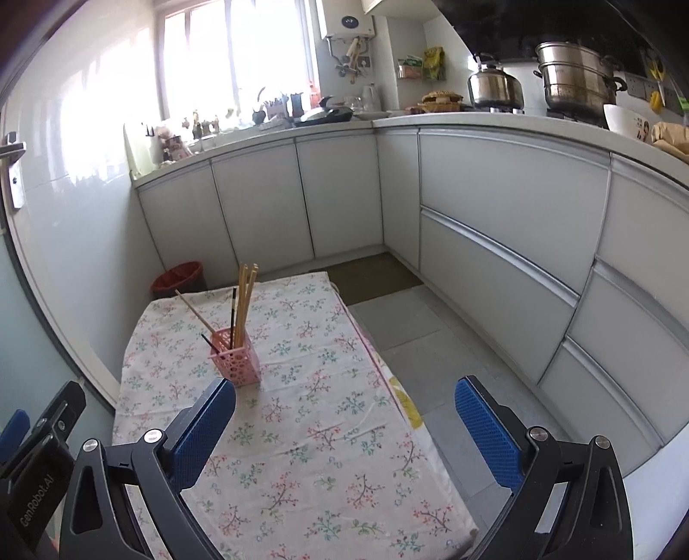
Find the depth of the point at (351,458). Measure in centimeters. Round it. 35 centimeters
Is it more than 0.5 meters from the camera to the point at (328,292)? yes
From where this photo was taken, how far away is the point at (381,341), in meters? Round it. 0.99 meters
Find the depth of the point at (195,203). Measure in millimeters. 1029 millimeters
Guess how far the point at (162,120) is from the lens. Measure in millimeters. 1114 millimeters
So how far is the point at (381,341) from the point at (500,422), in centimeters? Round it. 92 centimeters
